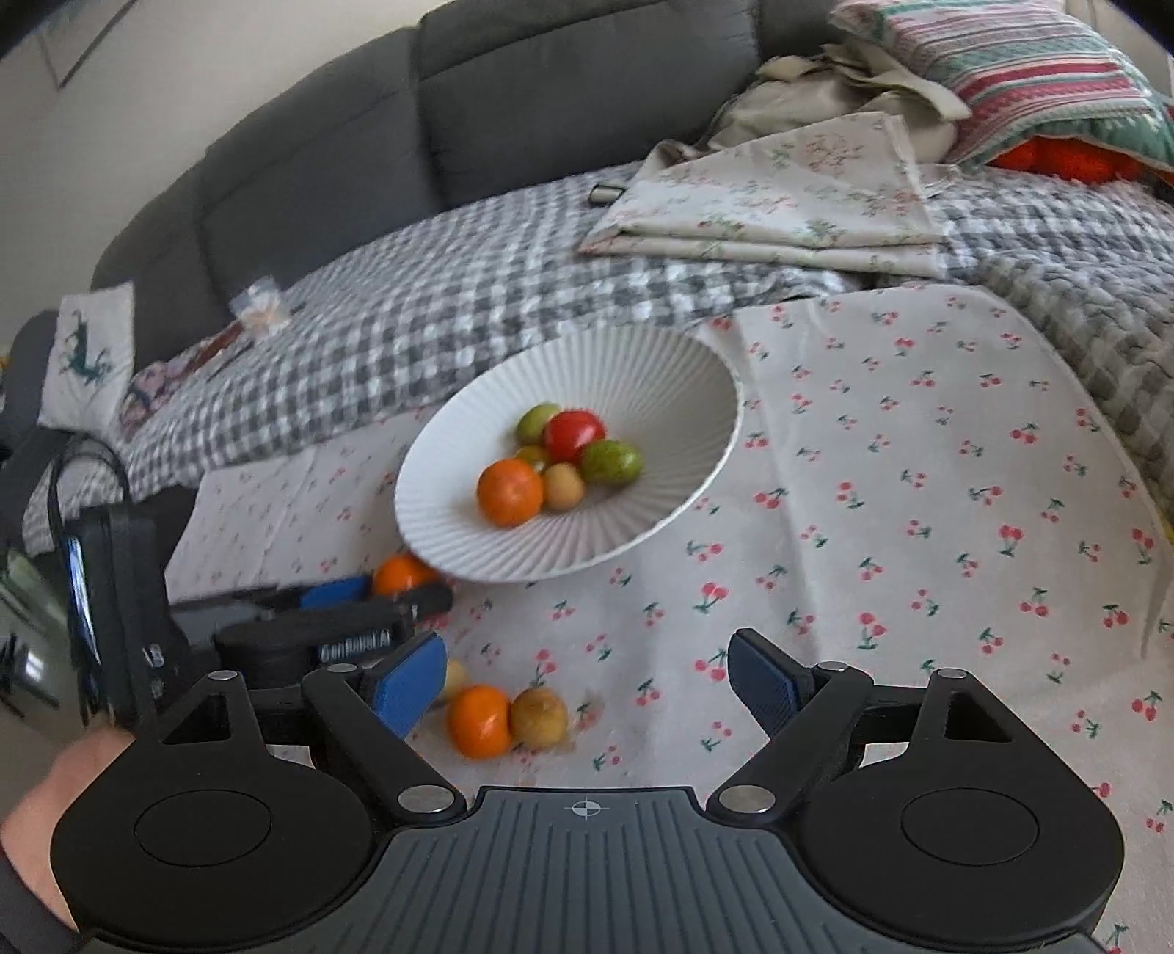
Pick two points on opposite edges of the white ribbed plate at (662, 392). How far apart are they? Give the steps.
True size ≈ 20.7 cm
Edge pixels: (408, 545), (726, 364)
Size in the image = √((726 − 408)² + (545 − 364)²) = 366 px
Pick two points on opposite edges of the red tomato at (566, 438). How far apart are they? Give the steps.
True size ≈ 3.6 cm
Edge pixels: (549, 455), (592, 413)
Size in the image = √((592 − 549)² + (455 − 413)²) = 60 px
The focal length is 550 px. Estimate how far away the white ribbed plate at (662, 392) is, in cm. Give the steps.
Distance from the camera = focal length × true size / size in the image = 550 × 20.7 / 366 = 31.1 cm
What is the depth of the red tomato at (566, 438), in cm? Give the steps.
Distance from the camera = focal length × true size / size in the image = 550 × 3.6 / 60 = 33.0 cm
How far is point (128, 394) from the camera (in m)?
0.808
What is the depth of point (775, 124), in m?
0.483
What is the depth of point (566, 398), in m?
0.377
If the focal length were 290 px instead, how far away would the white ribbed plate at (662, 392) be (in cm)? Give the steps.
Distance from the camera = focal length × true size / size in the image = 290 × 20.7 / 366 = 16.4 cm
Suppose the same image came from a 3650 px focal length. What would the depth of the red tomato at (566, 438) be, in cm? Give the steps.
Distance from the camera = focal length × true size / size in the image = 3650 × 3.6 / 60 = 219.0 cm
